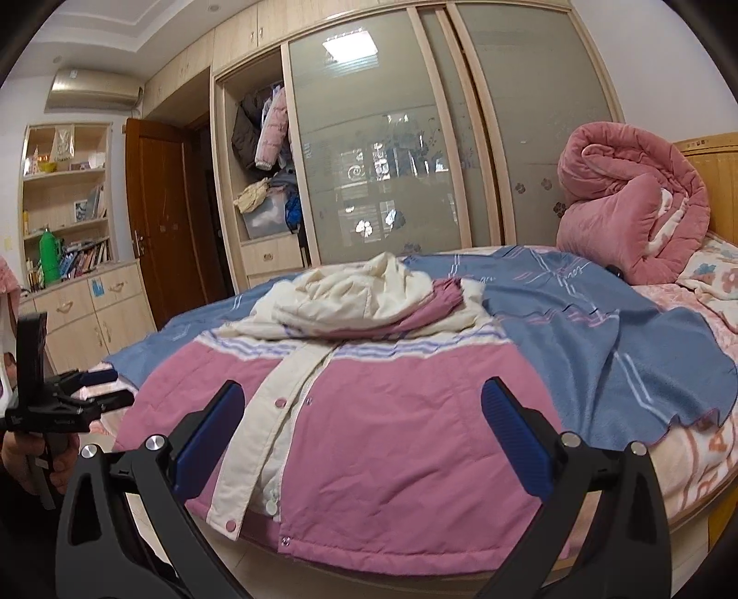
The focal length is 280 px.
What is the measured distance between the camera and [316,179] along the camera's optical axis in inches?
53.26

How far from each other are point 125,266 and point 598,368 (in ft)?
6.65

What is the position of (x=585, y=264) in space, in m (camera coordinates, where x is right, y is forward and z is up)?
(0.597, 0.595, 0.100)

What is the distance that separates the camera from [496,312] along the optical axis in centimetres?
48.4

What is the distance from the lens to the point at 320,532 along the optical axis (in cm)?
18.6

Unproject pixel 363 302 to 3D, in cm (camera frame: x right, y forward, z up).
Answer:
(-0.2, 41.3, -0.1)

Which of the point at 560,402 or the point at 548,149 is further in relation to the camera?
the point at 548,149

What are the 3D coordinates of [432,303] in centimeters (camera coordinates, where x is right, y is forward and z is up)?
(10.1, 41.8, -0.4)

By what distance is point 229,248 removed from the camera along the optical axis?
1.58 meters

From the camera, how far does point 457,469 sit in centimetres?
19.7

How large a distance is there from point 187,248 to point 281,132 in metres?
1.37

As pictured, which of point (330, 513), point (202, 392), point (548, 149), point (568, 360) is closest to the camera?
point (330, 513)

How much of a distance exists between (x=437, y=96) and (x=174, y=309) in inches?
90.95

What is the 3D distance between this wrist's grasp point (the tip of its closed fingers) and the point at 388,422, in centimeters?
15.0

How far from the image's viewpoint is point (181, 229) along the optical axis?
2.01m

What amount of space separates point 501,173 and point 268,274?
1.41 metres

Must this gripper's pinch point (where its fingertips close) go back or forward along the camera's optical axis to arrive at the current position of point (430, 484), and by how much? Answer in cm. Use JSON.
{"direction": "forward", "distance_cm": 6.4}

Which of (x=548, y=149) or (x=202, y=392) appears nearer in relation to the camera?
(x=202, y=392)

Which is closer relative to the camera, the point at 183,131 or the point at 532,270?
the point at 532,270

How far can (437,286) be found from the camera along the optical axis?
0.44 metres

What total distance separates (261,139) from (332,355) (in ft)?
4.86

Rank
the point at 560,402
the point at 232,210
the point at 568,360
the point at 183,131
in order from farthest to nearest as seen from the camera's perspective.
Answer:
the point at 183,131 → the point at 232,210 → the point at 568,360 → the point at 560,402

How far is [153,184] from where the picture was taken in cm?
166.1

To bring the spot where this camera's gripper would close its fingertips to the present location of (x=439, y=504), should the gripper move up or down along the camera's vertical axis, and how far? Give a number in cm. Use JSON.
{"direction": "down", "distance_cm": 12.5}

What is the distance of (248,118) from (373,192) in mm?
1087

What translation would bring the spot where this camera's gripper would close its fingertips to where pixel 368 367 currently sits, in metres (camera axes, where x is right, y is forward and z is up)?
(0.003, 0.211, -0.044)

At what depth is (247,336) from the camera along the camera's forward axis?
1.637 ft
